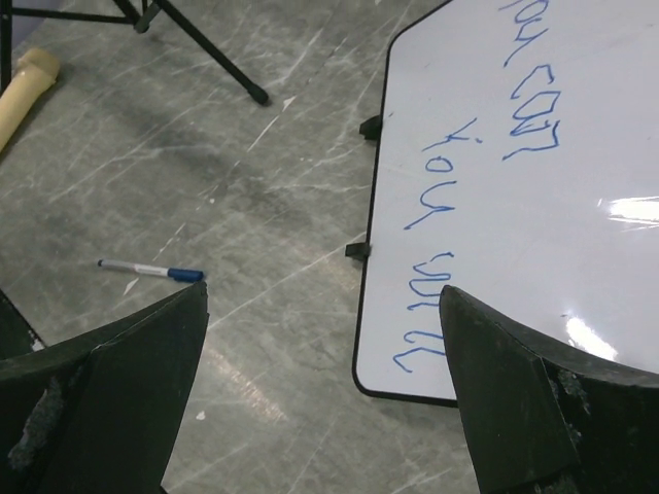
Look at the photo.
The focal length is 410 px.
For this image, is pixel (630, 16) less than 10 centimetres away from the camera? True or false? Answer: false
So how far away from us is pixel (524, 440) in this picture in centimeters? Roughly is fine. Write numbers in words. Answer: eight centimetres
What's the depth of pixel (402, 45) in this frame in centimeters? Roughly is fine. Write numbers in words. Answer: forty-eight centimetres
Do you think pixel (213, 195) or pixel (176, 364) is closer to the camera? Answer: pixel (176, 364)
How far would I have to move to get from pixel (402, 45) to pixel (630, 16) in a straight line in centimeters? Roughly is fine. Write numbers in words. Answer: twenty-five centimetres
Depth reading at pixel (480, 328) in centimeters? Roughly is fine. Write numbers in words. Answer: eleven centimetres
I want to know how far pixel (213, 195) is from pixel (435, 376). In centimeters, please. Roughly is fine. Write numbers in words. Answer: thirty-four centimetres
